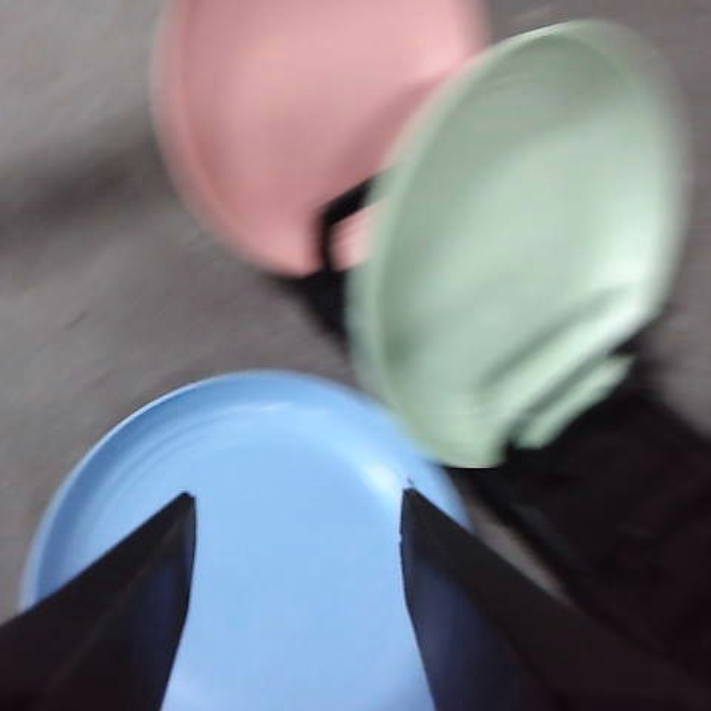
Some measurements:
The distance from the fingertips to the pink plate at column 282, row 99 is 30.8 cm.
Projected onto the approach axis, the distance from the fingertips to the green plate at column 526, row 233 comes to 23.1 cm.
From the viewpoint of this photo, the blue plate at column 295, row 467 is 34.2 cm away.
